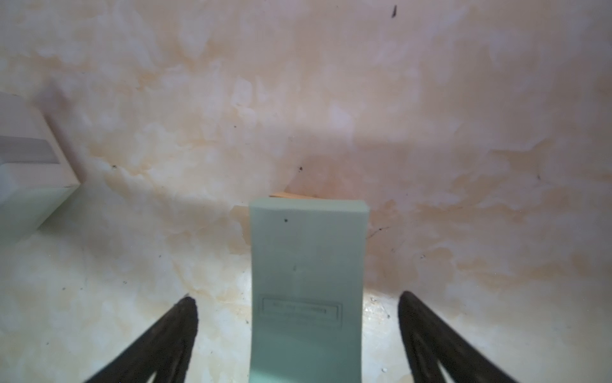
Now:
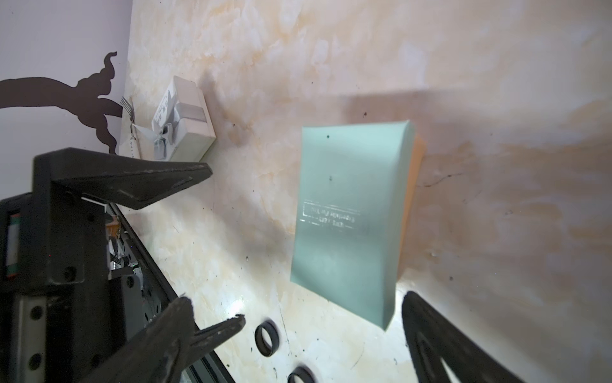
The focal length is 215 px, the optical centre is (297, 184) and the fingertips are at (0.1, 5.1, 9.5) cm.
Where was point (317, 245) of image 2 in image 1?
[285, 345]
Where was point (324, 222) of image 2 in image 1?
[291, 317]
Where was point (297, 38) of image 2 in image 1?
[209, 69]
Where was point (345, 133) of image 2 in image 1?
[306, 216]
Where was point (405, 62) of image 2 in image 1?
[335, 122]
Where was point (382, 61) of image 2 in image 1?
[313, 117]
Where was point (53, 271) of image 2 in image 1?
out of view
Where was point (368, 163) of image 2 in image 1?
[336, 250]
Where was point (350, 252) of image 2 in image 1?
[326, 348]
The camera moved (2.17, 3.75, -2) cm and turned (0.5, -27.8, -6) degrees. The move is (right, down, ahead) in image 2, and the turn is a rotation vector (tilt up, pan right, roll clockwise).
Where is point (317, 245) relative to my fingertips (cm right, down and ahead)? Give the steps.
In image 1: (285, 345)
Lens distortion: small
Corrected for the turn = (285, 345) rotated by (-0.5, 27.8, 6) degrees = (376, 364)
Parallax in y = 364 - 245 = 119 px
Pixels from centre = 364 - 184 = 180 px
Depth = (focal length × move down - pixels from centre × move ahead) / parallax = (215 × 3.75 - 180 × (-2)) / 119 = (806.25 - (-360)) / 119 = 1166.25 / 119 = 9.8 cm
Right of the camera ≈ 0.9 cm
Down from the camera ≈ 2.6 cm
Offset = (right, down, depth) - fingertips = (0.9, 2.6, 9.8) - (0.1, 5.1, 9.5) = (0.8, -2.5, 0.3) cm
Would closing now pinch that exact spot? no
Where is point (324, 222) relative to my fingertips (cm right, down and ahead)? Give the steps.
In image 1: (291, 317)
Lens distortion: small
Corrected for the turn = (291, 317) rotated by (-0.5, 27.8, 6) degrees = (386, 337)
Parallax in y = 337 - 222 = 115 px
Pixels from centre = 337 - 184 = 153 px
Depth = (focal length × move down - pixels from centre × move ahead) / parallax = (215 × 3.75 - 153 × (-2)) / 115 = (806.25 - (-306)) / 115 = 1112.25 / 115 = 9.7 cm
Right of the camera = (x - centre x) × depth / focal length = (324 - 297) × 9.7 / 215 = 1.2 cm
Down from the camera = (y - centre y) × depth / focal length = (222 - 184) × 9.7 / 215 = 1.7 cm
Offset = (right, down, depth) - fingertips = (1.2, 1.7, 9.7) - (0.1, 5.1, 9.5) = (1.1, -3.4, 0.2) cm
Would closing now pinch that exact spot? no
